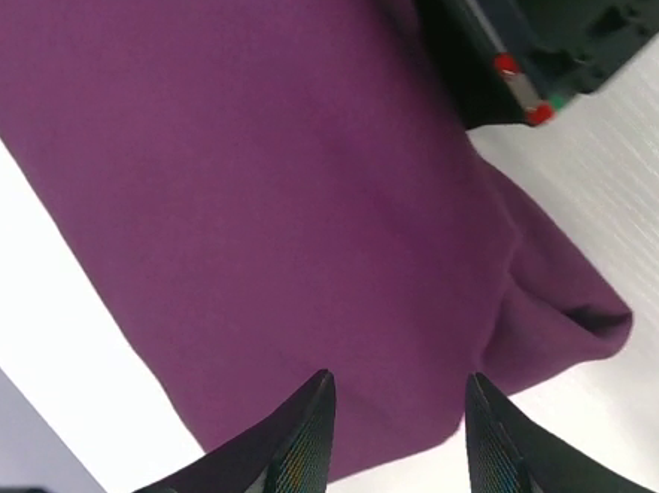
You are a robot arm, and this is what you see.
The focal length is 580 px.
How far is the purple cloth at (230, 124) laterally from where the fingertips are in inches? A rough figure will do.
Left: 3 inches
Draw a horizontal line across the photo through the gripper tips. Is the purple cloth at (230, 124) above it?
Yes
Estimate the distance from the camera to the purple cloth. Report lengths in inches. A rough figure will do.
9 inches
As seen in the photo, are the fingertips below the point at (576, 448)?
No
